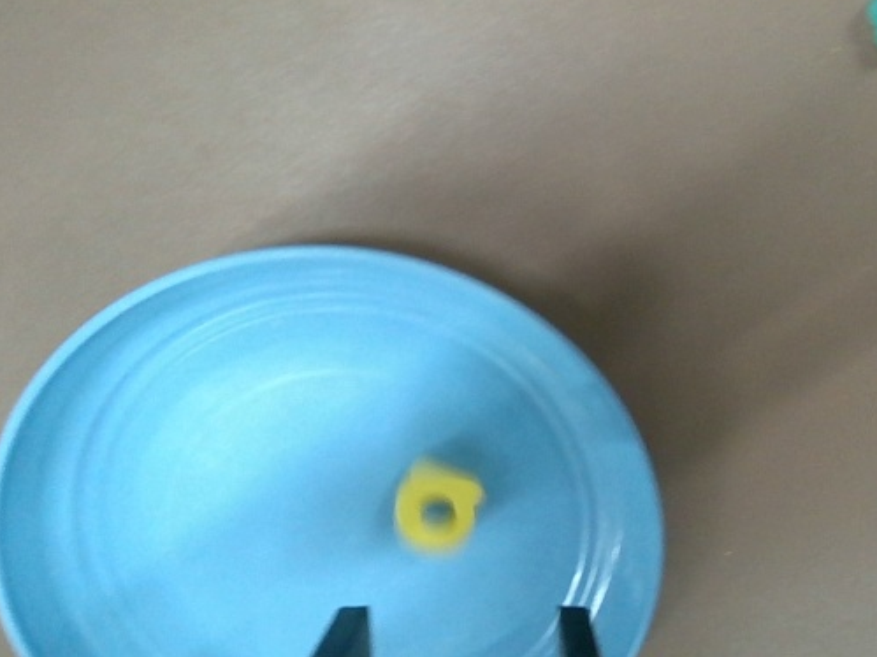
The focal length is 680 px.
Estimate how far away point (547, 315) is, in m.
0.211
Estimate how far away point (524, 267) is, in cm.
20.6
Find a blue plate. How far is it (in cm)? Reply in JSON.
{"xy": [150, 485], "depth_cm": 21.1}
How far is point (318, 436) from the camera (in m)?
0.212
